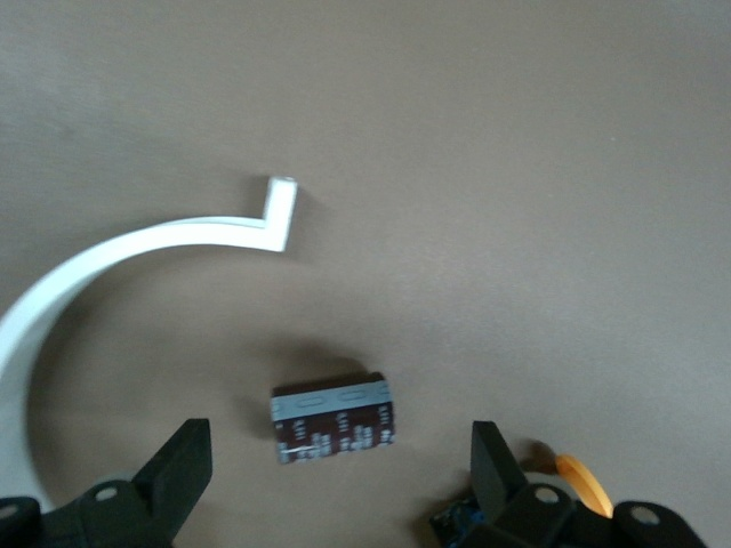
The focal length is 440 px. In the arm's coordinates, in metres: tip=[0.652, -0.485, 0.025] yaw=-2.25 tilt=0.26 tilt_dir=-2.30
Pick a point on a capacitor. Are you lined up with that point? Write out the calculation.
Capacitor: pixel (332, 418)
Going straight down, the gripper lands at: (337, 436)
Error right in the picture ≈ -0.001 m
Error up in the picture ≈ 0.008 m
Picture right, in the arm's axes = (cos(yaw), sin(yaw)) = (cos(-2.25), sin(-2.25)) = (-0.628, -0.778)
Picture up, in the arm's axes = (-sin(yaw), cos(yaw)) = (0.778, -0.628)
Move = error right × picture right + error up × picture up = -0.001 × (-0.628, -0.778) + 0.008 × (0.778, -0.628) = (0.007, -0.004) m
New position = tip + move = (0.652, -0.485) + (0.007, -0.004) = (0.659, -0.489) m
Distance to move = √(0.007² + (-0.004)²) = 0.008 m
Lined up (within 0.02 m)? 0.008 < 0.02, so yes
